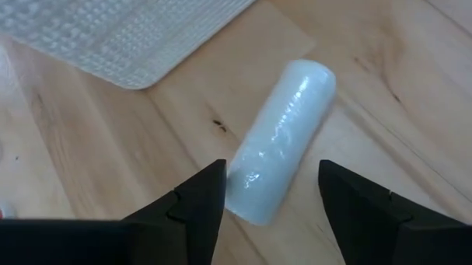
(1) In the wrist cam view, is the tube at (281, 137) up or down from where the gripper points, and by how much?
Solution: Should be 0.009 m up.
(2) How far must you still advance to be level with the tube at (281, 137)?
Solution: I'd say 0.014 m.
